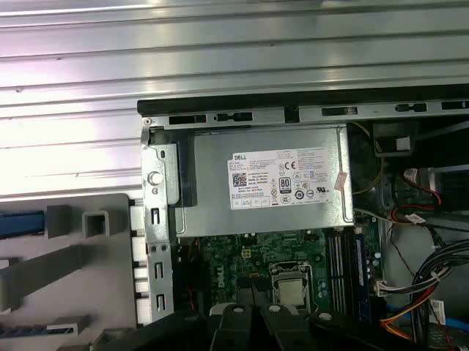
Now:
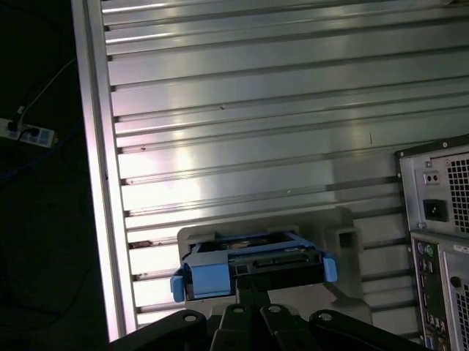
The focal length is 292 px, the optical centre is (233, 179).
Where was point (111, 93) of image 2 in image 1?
out of view
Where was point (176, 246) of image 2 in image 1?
out of view
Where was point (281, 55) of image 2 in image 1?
[74, 43]
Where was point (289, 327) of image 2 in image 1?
on the gripper
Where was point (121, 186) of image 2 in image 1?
out of view
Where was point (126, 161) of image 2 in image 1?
out of view
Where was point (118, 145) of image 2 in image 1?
out of view
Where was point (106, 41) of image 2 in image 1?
out of view
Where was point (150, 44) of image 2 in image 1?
out of view
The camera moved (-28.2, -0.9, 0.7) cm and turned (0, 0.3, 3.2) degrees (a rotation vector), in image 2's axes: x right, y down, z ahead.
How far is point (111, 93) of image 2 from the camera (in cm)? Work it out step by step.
Same point in image 1: out of view, so can't triangulate
Estimated depth ≈ 36.5 cm
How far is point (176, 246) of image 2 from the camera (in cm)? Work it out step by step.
Same point in image 1: out of view, so can't triangulate
Estimated depth ≈ 35.8 cm
